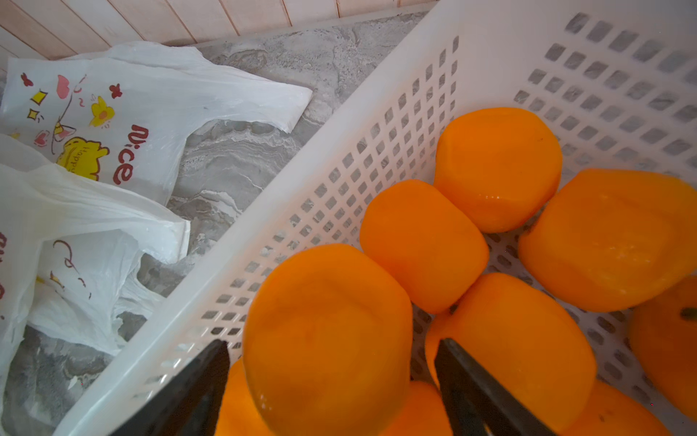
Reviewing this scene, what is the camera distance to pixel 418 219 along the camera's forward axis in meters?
0.134

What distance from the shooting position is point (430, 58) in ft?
0.403

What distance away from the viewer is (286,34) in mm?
298

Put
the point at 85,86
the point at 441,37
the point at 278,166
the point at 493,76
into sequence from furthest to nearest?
the point at 85,86 > the point at 278,166 > the point at 493,76 > the point at 441,37

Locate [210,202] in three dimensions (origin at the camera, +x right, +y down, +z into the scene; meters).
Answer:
(-0.131, -0.012, 0.257)

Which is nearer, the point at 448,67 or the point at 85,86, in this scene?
the point at 448,67

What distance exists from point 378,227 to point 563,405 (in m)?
0.107

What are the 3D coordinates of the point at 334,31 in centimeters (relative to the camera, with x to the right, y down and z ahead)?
(0.0, -20.4, 29.0)

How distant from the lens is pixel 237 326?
0.149 m

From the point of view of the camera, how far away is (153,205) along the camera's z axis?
232 millimetres

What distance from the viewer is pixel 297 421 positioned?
82mm

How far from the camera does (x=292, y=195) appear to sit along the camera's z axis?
12.2 centimetres

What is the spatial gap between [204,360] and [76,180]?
0.274m

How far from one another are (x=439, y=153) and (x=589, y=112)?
0.267 ft

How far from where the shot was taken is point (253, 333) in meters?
0.094

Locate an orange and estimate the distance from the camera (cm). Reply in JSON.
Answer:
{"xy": [327, 309], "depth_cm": 9.5}

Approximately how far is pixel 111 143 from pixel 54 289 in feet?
0.507

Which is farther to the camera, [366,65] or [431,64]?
[366,65]
